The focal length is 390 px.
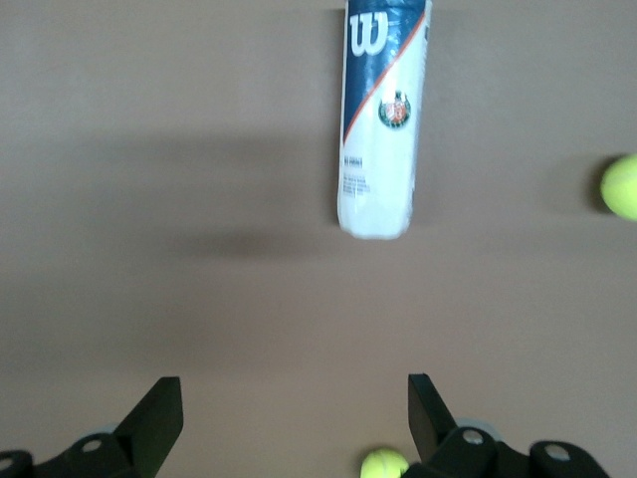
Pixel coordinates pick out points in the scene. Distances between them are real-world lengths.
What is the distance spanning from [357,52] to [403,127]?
0.07 metres

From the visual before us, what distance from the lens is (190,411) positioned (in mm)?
507

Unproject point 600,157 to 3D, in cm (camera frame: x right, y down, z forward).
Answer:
(29.5, -8.7, 40.3)

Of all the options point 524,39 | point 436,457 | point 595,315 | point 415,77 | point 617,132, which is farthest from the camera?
point 595,315

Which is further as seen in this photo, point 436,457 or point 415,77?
point 415,77

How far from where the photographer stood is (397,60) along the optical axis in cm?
30.4

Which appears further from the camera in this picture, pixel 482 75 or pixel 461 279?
pixel 461 279

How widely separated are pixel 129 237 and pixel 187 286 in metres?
0.09

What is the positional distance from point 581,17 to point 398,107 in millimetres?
216

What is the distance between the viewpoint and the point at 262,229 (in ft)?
1.41

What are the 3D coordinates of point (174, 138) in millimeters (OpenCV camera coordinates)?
(-154, -107, 402)

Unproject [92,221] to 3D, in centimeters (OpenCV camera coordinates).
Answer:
(-25.8, -2.1, 43.1)

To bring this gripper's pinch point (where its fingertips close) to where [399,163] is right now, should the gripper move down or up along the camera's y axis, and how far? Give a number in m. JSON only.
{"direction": "up", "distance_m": 0.127}

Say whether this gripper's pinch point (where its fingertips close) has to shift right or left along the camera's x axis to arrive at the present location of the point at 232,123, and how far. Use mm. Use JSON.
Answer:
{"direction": "left", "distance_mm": 81}

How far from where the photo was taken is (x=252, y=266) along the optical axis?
0.44 m

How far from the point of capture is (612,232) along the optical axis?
427 millimetres

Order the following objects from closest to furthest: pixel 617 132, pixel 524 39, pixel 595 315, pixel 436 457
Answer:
1. pixel 436 457
2. pixel 524 39
3. pixel 617 132
4. pixel 595 315

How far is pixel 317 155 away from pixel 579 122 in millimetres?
273

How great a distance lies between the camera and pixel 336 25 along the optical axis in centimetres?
36.9

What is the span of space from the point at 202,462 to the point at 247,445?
0.235 ft

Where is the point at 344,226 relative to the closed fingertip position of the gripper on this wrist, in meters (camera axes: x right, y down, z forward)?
(0.034, -0.073, 0.209)

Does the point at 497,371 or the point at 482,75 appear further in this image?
the point at 497,371

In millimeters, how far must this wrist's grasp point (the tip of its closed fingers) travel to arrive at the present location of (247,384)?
362

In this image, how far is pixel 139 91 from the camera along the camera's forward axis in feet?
1.27

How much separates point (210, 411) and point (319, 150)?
0.37 metres

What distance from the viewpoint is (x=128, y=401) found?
503 millimetres

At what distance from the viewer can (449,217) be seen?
425 millimetres
